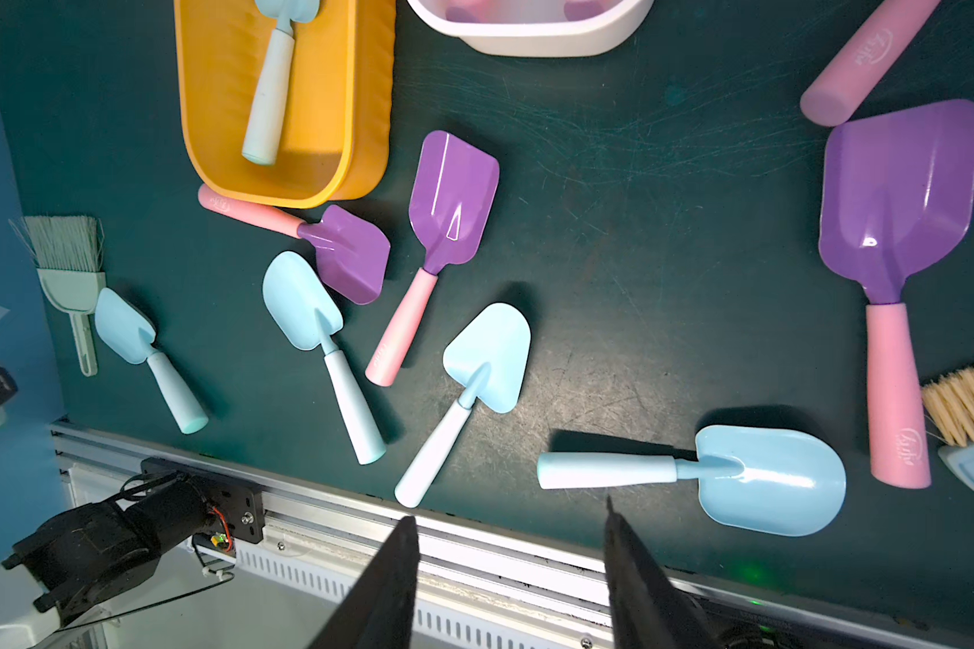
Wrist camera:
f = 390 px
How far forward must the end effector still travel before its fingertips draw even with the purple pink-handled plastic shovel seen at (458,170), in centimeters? About 24.9 cm.
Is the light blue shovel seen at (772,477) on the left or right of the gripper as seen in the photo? Right.
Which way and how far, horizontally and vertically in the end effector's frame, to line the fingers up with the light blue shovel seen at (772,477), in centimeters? Right: 18.4 cm, down: 11.8 cm.
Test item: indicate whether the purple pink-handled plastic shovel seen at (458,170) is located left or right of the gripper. Left.
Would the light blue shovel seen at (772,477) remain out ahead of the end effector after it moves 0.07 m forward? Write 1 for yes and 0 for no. 1
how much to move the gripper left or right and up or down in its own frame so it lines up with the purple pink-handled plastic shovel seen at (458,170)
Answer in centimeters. Left: 3.6 cm, up: 5.6 cm.
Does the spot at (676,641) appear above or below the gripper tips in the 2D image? Below.
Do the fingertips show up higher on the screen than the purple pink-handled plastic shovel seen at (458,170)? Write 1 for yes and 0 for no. 0.
